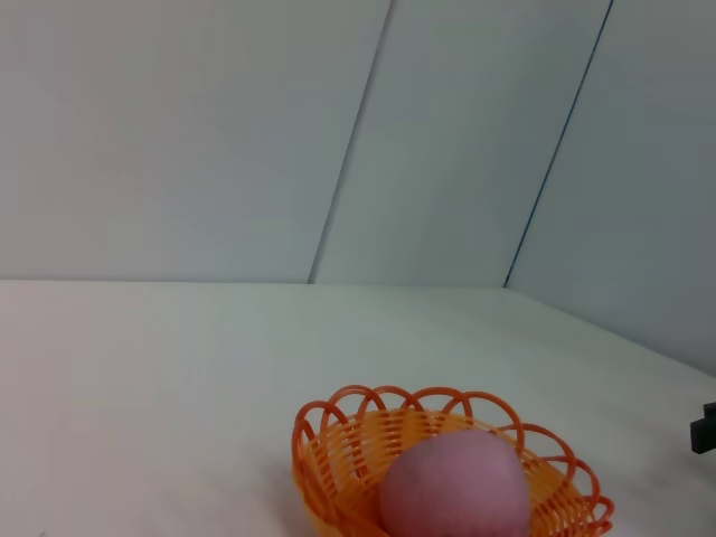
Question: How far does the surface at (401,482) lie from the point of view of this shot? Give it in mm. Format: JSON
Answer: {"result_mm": 274}

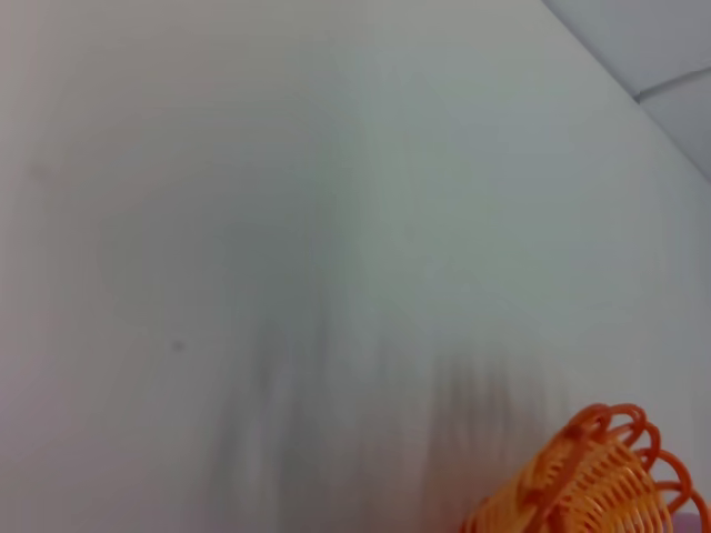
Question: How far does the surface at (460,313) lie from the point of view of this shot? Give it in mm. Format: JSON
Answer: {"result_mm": 252}

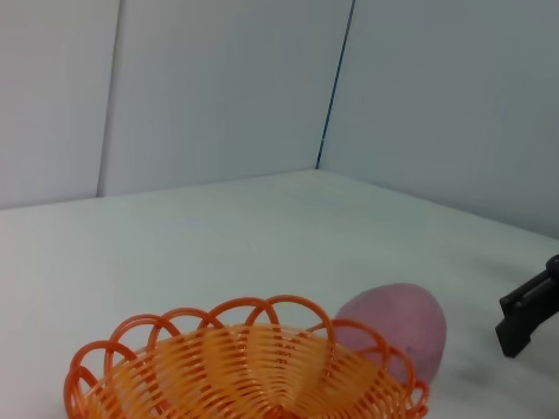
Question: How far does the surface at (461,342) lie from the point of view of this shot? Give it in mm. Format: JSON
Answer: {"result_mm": 467}

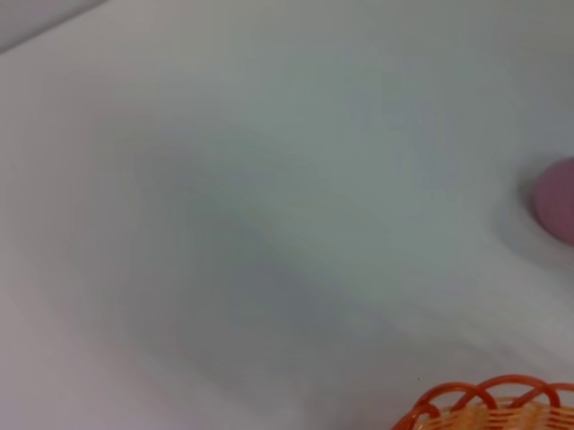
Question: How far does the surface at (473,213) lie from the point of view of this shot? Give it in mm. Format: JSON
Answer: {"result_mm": 338}

